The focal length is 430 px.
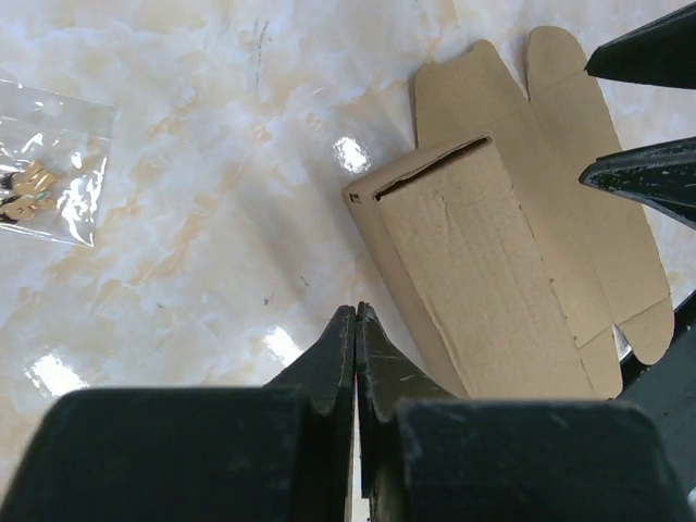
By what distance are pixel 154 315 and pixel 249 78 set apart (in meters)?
0.133

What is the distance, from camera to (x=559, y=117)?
282mm

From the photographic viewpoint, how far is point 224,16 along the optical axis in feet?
0.709

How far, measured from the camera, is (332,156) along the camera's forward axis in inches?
9.40

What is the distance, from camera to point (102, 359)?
0.212 meters

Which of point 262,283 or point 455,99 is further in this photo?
point 455,99

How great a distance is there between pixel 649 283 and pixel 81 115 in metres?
0.377

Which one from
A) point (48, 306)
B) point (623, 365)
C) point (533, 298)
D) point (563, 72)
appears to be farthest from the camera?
point (623, 365)

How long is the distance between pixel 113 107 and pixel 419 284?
0.558ft

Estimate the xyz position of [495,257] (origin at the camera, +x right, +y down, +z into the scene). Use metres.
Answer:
(0.055, -0.002, 0.164)

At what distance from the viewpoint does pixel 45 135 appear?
0.197 m

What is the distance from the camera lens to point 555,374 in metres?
0.176

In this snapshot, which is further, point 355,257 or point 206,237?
point 355,257

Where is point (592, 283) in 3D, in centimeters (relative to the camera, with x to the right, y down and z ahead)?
(17.1, 1.5, 30.2)

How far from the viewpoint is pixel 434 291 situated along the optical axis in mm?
164

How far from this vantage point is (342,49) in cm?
23.5

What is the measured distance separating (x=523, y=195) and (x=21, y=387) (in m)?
0.301
